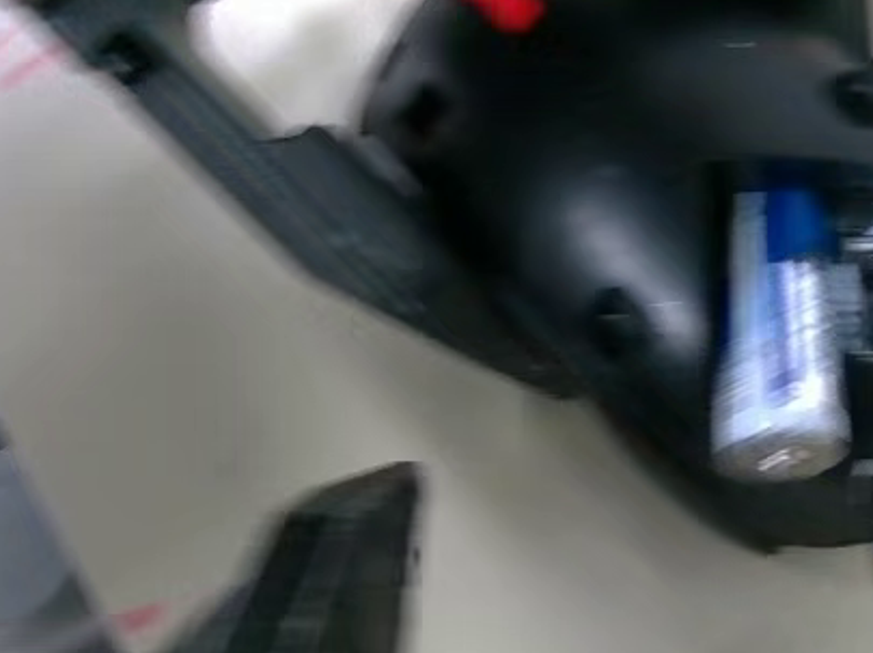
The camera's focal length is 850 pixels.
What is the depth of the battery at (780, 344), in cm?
10.5
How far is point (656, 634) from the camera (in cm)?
12.2
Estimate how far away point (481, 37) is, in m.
0.12
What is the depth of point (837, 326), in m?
0.10
